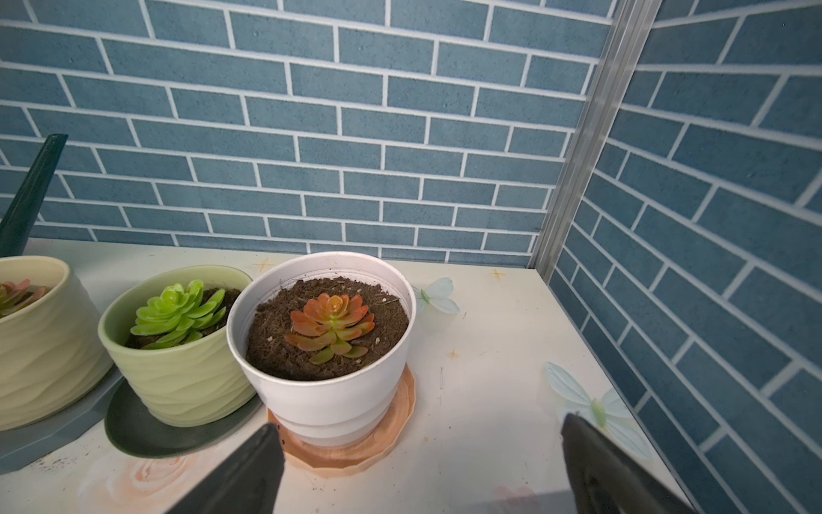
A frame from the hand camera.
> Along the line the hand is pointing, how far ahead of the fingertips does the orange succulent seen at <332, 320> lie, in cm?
The orange succulent seen at <332, 320> is 11.5 cm ahead.
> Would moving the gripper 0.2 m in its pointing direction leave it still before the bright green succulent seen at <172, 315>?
No.
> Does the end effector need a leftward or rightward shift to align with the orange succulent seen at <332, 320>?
Left, no doubt.
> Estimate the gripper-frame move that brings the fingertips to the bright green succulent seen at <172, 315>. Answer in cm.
Using the gripper's own axes, the move from the fingertips to the bright green succulent seen at <172, 315> is 19.3 cm left, 4.5 cm down and 12.3 cm forward.
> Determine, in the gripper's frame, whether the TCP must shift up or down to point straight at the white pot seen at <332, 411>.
For pointing at the white pot seen at <332, 411>, the required vertical shift in the tool frame is down.
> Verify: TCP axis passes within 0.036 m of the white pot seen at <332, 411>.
No.
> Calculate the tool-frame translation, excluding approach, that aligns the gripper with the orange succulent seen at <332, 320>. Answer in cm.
The in-plane displacement from the gripper axis to the orange succulent seen at <332, 320> amounts to 6.4 cm left and 4.3 cm down.
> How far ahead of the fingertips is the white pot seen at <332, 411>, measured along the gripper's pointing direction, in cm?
6.3 cm more.
